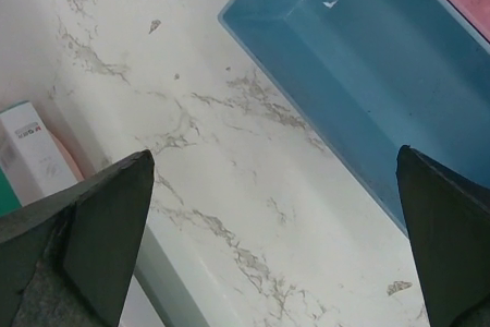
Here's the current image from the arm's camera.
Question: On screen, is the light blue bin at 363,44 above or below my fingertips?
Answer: Above.

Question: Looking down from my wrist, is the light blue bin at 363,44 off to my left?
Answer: No.

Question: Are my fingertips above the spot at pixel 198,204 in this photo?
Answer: Yes.

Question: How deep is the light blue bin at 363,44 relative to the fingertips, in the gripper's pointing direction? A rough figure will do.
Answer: 10 cm.

